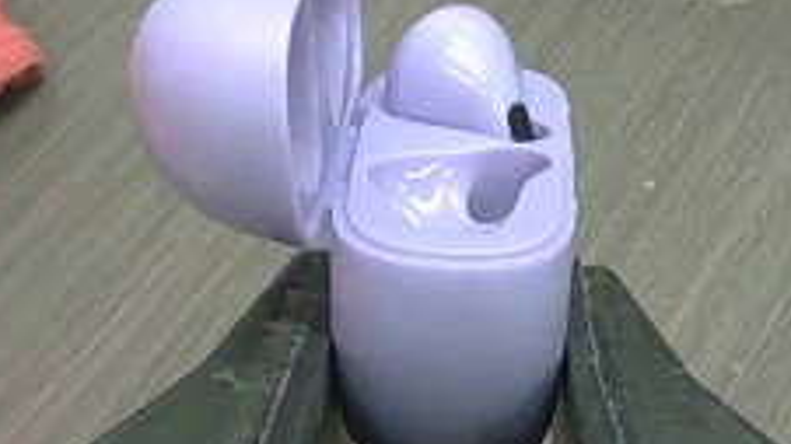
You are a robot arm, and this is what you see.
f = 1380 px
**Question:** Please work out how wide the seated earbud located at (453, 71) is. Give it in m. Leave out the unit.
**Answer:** 0.013

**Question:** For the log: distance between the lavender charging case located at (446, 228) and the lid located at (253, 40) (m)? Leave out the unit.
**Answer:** 0.022

